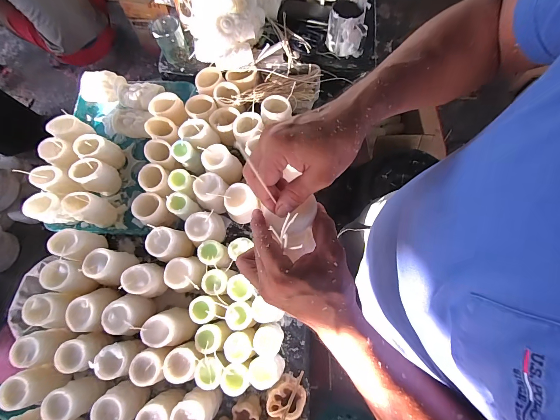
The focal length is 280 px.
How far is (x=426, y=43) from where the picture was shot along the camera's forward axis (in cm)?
30.0

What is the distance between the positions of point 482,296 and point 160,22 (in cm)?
86.2

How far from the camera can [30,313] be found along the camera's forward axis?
0.549m

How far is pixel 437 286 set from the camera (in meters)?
0.256

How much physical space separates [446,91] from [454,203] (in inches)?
6.74

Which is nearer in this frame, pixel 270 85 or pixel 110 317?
pixel 110 317

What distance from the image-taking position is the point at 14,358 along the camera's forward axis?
0.521m

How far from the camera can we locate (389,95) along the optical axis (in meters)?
0.283

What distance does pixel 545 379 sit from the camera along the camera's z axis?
16.0cm

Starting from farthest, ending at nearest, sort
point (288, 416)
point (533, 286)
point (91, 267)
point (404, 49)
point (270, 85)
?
1. point (270, 85)
2. point (91, 267)
3. point (288, 416)
4. point (404, 49)
5. point (533, 286)

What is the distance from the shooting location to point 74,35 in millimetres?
1426

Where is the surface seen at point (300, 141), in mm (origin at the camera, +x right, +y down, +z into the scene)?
(18, -61, 255)

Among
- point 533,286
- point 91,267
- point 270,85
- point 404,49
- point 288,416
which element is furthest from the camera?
point 270,85

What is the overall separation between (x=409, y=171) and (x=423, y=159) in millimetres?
76

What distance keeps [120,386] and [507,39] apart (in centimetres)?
79.5

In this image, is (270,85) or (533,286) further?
(270,85)

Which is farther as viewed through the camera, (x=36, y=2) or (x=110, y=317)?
(x=36, y=2)

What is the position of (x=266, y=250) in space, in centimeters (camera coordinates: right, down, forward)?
(-1.3, 3.9, 27.3)

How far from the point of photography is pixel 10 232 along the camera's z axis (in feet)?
4.756

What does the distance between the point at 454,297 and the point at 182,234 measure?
20.87 inches

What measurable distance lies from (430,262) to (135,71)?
6.312 feet

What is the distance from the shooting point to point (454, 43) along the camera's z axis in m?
0.298

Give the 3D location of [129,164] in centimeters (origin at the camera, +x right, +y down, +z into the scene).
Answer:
(-40.1, -12.1, 75.6)
